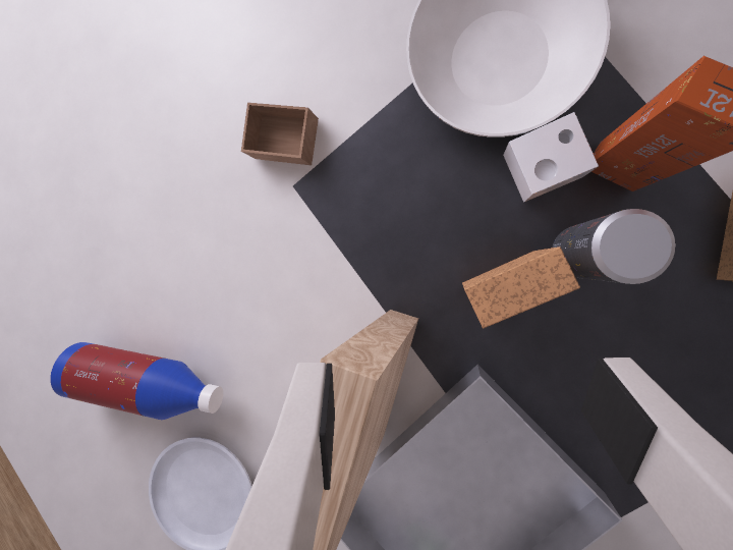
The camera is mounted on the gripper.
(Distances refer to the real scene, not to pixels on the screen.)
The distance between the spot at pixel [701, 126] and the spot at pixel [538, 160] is 0.14 m.
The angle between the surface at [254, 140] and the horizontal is 88°.
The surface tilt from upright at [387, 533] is 90°.
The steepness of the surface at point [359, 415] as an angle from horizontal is 1°.
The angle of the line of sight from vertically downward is 12°.
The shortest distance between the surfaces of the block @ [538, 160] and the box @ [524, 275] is 0.05 m.
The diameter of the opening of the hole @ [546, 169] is 0.02 m.
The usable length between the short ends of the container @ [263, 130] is 0.07 m.
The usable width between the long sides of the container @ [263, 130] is 0.05 m.
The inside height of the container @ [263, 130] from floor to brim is 0.03 m.
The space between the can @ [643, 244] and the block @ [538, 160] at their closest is 0.04 m.
